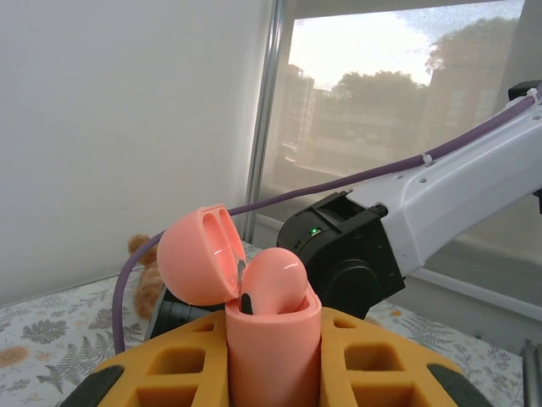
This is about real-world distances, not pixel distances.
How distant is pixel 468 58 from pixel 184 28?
0.628 meters

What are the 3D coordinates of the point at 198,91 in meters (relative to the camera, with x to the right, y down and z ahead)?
(-0.170, -0.277, 0.819)

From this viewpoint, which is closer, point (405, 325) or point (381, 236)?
point (381, 236)

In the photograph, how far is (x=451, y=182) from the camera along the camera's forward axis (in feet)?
0.720

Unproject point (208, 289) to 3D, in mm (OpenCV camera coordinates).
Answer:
(-12, 18, 70)

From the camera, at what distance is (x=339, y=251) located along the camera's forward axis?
0.202 metres

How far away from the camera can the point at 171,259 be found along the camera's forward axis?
70mm

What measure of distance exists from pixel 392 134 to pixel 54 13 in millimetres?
732

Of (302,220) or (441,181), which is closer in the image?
(441,181)

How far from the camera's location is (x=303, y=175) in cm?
98.1

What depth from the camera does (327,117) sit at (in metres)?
0.911

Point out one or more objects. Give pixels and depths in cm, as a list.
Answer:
- seated earbud [273,275]: 7.1 cm

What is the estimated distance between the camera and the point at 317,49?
90.4 centimetres

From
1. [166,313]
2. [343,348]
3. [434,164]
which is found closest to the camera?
[343,348]

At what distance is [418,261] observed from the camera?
219 millimetres

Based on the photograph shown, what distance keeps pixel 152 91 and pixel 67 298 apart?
0.447 m

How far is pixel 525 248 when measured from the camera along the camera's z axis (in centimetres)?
69.8

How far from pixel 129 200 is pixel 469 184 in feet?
2.254
